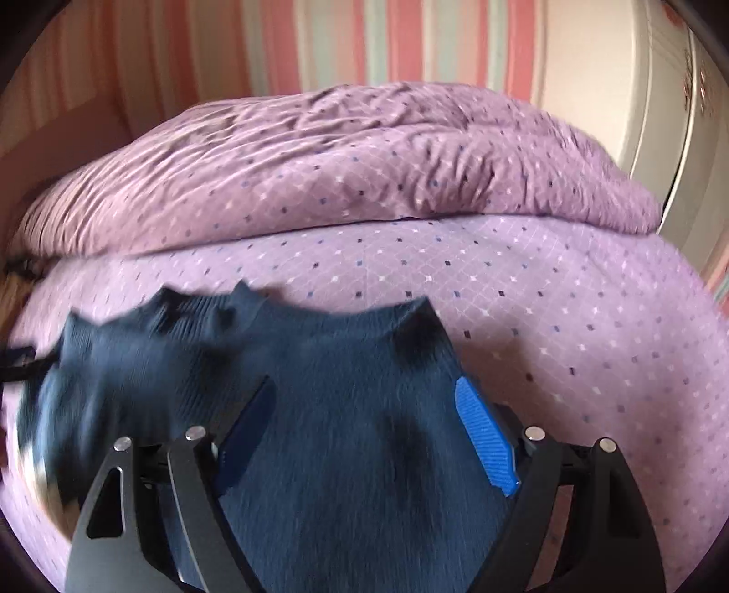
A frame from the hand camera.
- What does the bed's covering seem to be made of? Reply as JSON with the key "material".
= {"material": "fabric"}
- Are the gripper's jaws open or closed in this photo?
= The gripper is open.
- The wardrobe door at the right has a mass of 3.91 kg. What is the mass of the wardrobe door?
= 3.91 kg
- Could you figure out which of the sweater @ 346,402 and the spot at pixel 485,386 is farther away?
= spot at pixel 485,386
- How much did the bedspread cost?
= Can't tell from the photo.
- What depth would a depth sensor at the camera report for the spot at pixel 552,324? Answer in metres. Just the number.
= 0.250
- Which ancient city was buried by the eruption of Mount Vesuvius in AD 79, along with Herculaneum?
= Pompeii was buried by the eruption.
